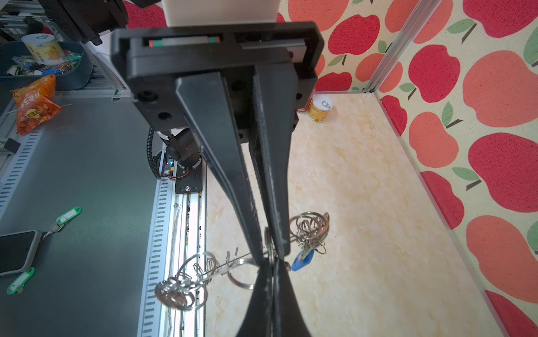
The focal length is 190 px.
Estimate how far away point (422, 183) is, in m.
0.65
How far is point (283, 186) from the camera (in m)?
0.08
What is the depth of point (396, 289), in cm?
47.9
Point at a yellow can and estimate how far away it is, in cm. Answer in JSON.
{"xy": [322, 103], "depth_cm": 67.4}
